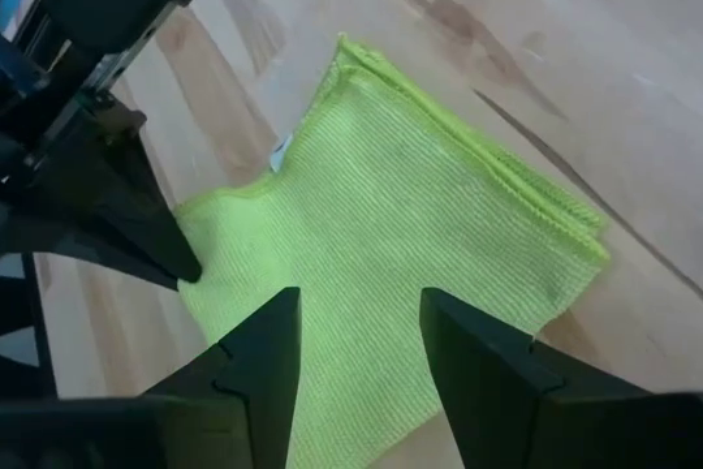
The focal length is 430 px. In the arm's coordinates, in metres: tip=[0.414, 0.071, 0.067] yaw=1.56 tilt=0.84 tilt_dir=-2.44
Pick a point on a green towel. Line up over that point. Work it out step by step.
Green towel: pixel (401, 207)
Where the gripper would land: (471, 317)
Error right in the image ≈ -0.023 m
Error up in the image ≈ 0.047 m
Image right, in the arm's axes = (cos(yaw), sin(yaw)) = (cos(1.56), sin(1.56)) = (0.011, 1.000)
Image up, in the arm's axes = (-sin(yaw), cos(yaw)) = (-1.000, 0.011)
Move = error right × image right + error up × image up = -0.023 × (0.011, 1.000) + 0.047 × (-1.000, 0.011) = (-0.047, -0.022) m
Goal = tip + move = (0.414, 0.071) + (-0.047, -0.022) = (0.367, 0.049) m
Length of the move = √((-0.047)² + (-0.022)²) = 0.052 m
Lined up before moving (within 0.02 m)? 0.052 ≥ 0.02, so no
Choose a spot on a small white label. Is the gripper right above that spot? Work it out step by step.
Small white label: pixel (276, 160)
Where the gripper would land: (471, 317)
Error right in the image ≈ -0.093 m
Error up in the image ≈ 0.084 m
Image right, in the arm's axes = (cos(yaw), sin(yaw)) = (cos(1.56), sin(1.56)) = (0.011, 1.000)
Image up, in the arm's axes = (-sin(yaw), cos(yaw)) = (-1.000, 0.011)
Move = error right × image right + error up × image up = -0.093 × (0.011, 1.000) + 0.084 × (-1.000, 0.011) = (-0.085, -0.092) m
Goal = tip + move = (0.414, 0.071) + (-0.085, -0.092) = (0.329, -0.021) m
Length of the move = √((-0.085)² + (-0.092)²) = 0.125 m
Lined up (within 0.02 m)? 0.125 ≥ 0.02, so no
